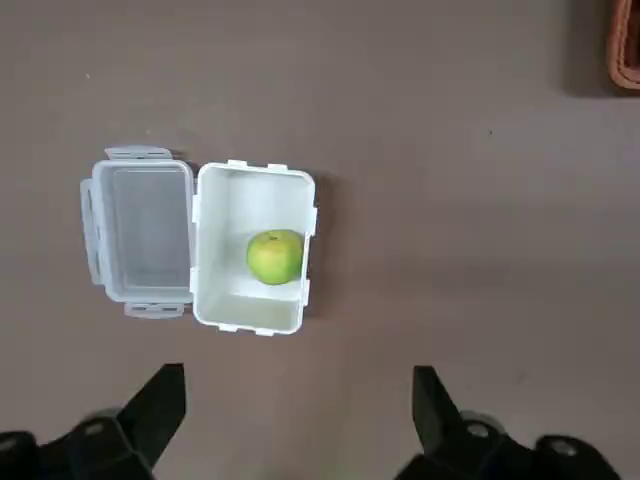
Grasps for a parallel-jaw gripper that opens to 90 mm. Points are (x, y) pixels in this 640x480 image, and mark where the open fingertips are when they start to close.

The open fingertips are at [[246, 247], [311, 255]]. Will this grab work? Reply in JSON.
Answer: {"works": true}

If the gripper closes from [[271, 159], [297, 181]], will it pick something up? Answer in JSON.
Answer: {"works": false, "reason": "off_balance"}

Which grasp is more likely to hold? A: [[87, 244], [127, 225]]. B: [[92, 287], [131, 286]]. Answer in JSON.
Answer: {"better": "A", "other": "off_balance"}

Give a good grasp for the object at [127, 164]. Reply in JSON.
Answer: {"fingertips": [[89, 229], [120, 230]]}

